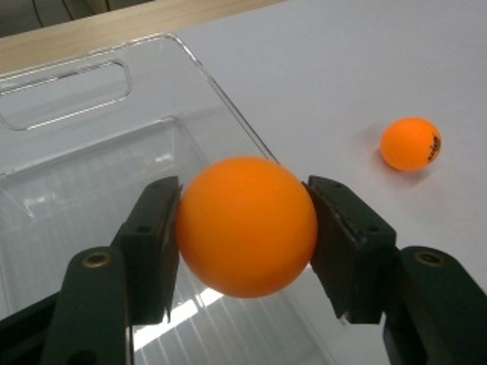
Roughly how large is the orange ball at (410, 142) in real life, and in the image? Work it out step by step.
Real span: about 3.7 cm
Opposite edges: (410, 117), (410, 169)
Apparent span = 169 - 117 = 52 px
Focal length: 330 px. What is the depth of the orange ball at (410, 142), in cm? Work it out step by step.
Depth = focal length * real span / apparent span = 330 * 3.7 / 52 = 23.5 cm
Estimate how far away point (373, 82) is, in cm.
31.5
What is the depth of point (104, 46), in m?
0.365
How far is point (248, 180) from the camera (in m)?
0.072
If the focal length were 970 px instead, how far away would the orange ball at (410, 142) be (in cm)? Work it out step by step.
Depth = focal length * real span / apparent span = 970 * 3.7 / 52 = 69.0 cm
